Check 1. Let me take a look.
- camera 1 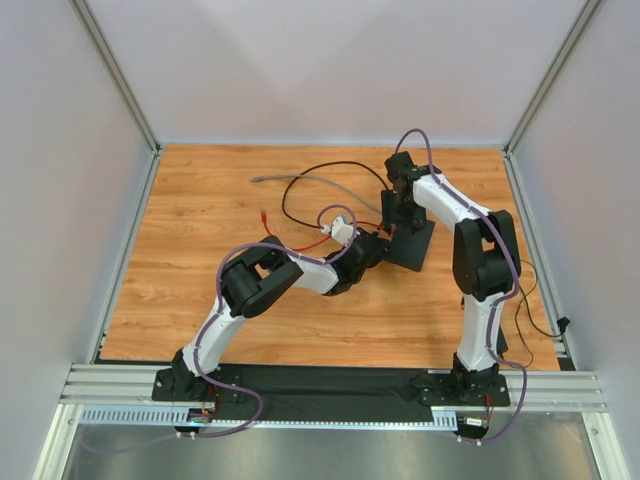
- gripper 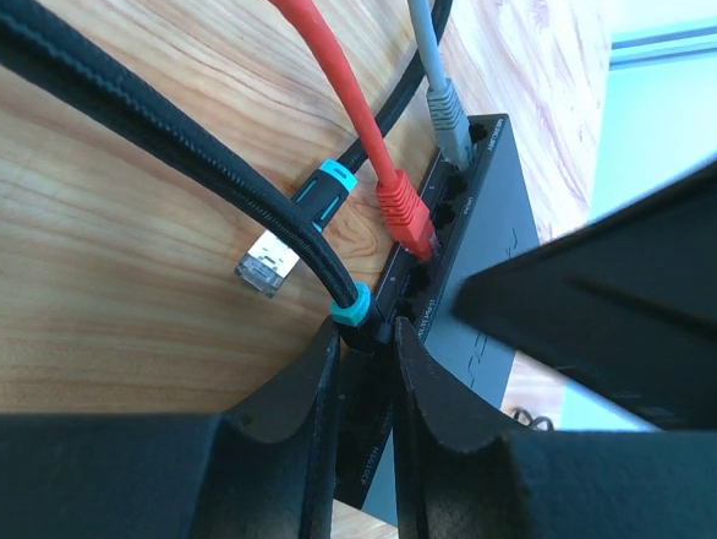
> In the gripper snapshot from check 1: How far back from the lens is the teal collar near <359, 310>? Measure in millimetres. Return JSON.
{"value_mm": 127}
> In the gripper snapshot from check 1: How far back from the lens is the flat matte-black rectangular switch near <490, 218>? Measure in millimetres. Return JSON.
{"value_mm": 186}
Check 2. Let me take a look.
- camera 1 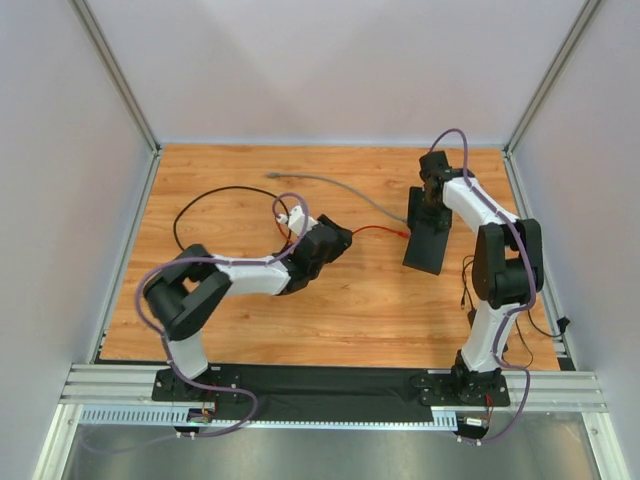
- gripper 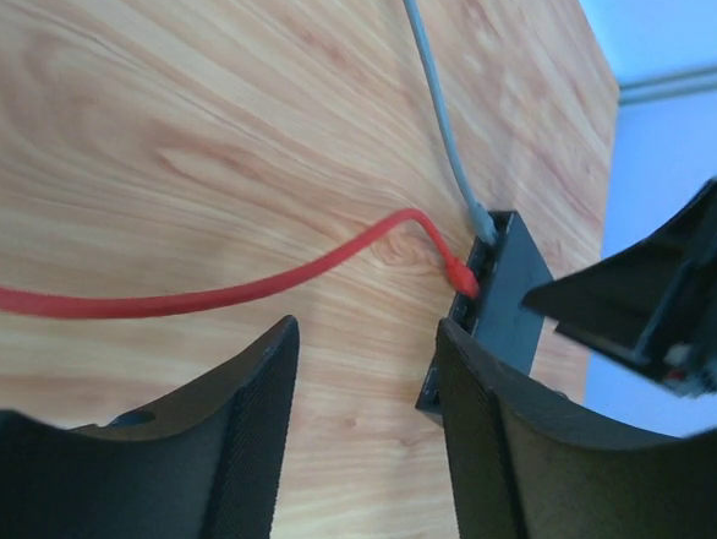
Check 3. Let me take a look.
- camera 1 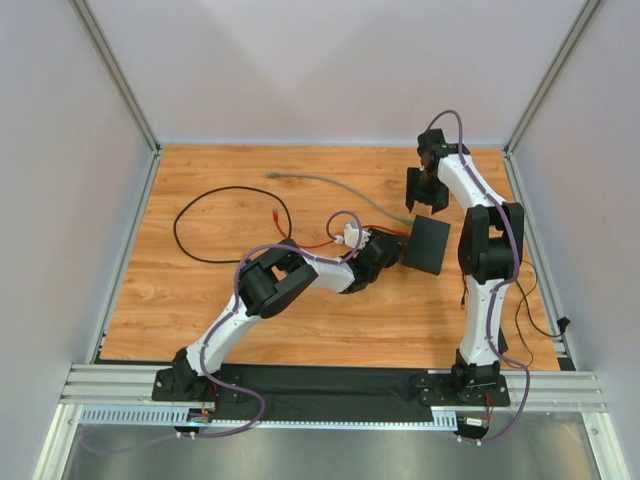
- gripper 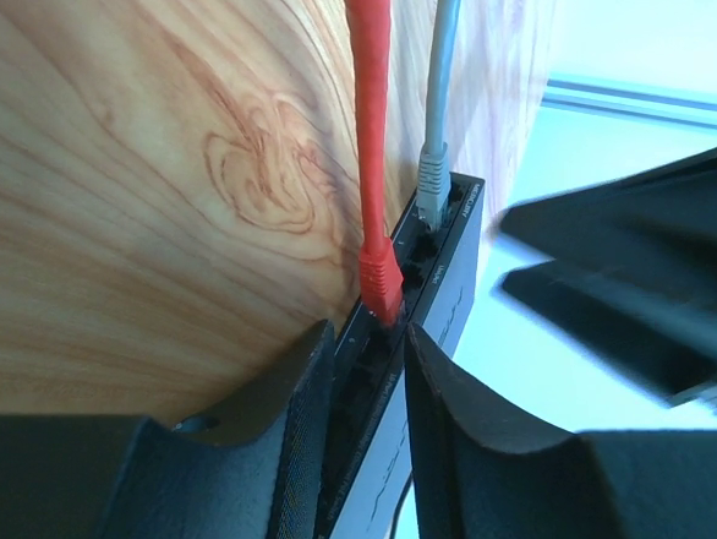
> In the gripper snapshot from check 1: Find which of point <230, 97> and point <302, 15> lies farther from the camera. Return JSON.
{"value": "point <230, 97>"}
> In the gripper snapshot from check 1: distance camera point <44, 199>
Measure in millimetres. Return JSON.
{"value_mm": 85}
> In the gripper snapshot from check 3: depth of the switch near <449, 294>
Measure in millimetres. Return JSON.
{"value_mm": 189}
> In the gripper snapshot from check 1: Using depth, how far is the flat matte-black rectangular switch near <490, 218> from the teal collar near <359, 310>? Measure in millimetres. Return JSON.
{"value_mm": 84}
